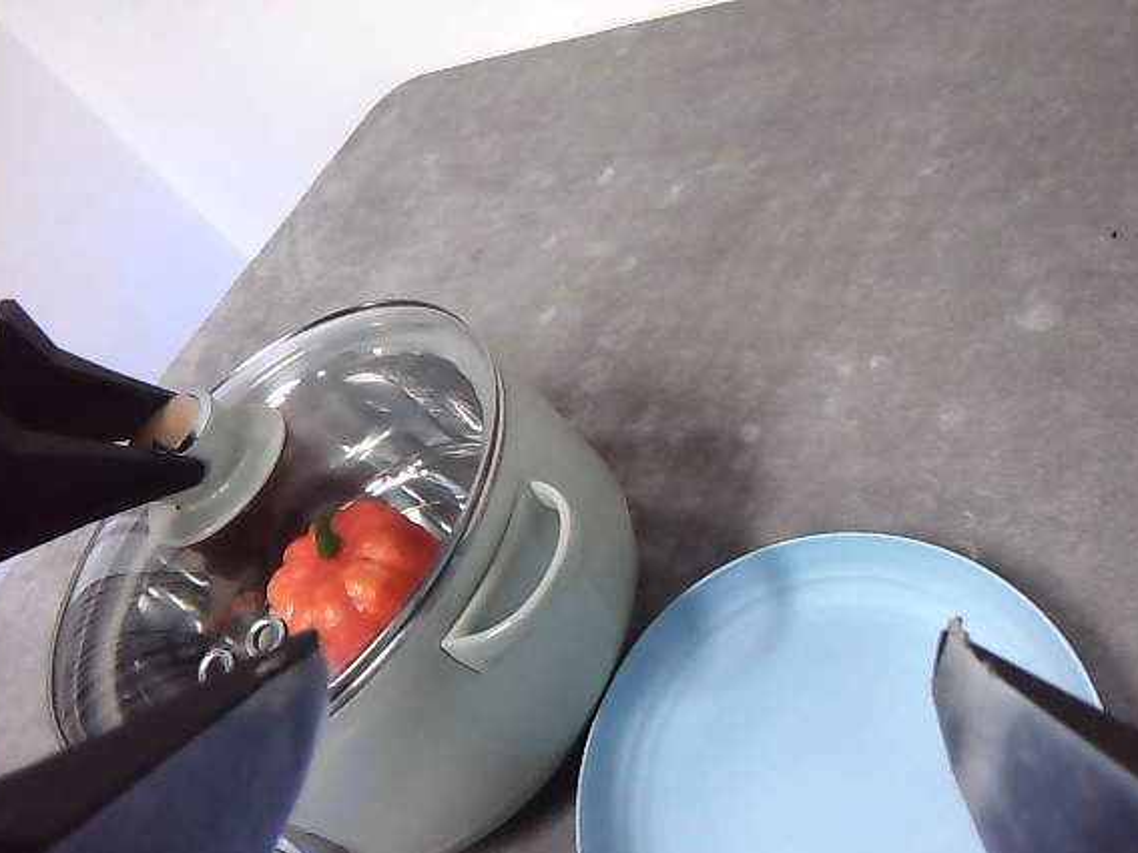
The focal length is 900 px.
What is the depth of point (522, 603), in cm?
34.1
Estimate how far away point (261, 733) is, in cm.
9.0
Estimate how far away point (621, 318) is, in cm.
58.3
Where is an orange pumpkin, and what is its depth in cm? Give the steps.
Pixel: (350, 571)
Endpoints: (292, 631), (406, 518)
Size in the image = √((406 − 292)² + (631 − 518)²) = 161 px
Real size ≈ 7.0 cm
Depth = focal length × real size / size in the image = 900 × 7.0 / 161 = 39.1 cm
